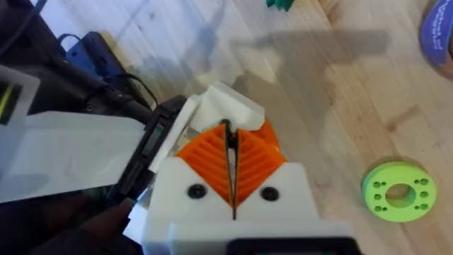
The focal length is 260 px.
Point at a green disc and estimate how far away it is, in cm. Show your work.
Location: (398, 210)
Edges: (399, 161), (399, 222)
Span in pixels = 222 - 161 = 61 px
True span ~ 8.9 cm
Depth = focal length * true span / span in pixels = 260 * 8.9 / 61 = 37.9 cm
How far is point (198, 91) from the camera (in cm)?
39.1
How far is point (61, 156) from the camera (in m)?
0.162
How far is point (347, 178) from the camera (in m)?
0.383
